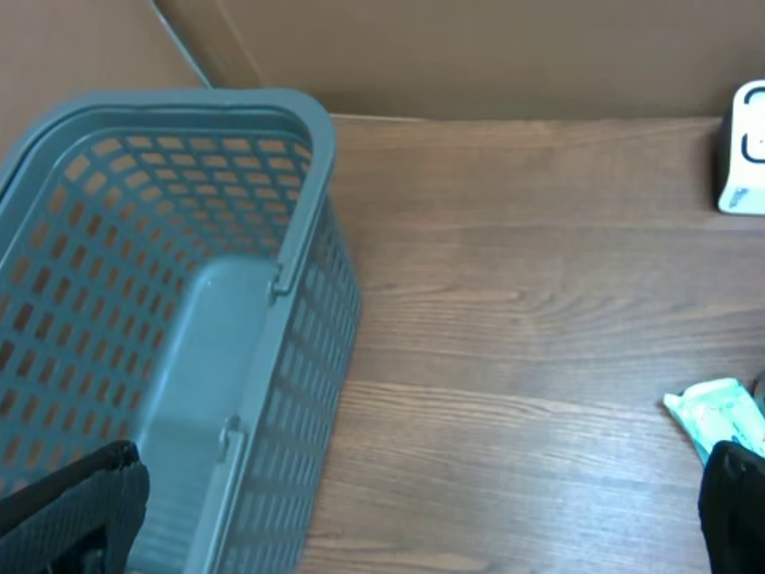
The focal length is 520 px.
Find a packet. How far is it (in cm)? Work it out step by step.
Position in the image: (713, 408)
Edges: (698, 452), (759, 411)
Size in the image = sqrt((759 - 698)^2 + (452 - 411)^2) = 73 px
Physical size ≈ 6.6 cm
Depth = focal length * physical size / size in the image = 520 * 6.6 / 73 = 47.0 cm
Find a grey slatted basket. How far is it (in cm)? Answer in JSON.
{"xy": [139, 318], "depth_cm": 59.0}
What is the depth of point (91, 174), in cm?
50.0
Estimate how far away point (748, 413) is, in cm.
47.5
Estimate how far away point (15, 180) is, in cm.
43.4
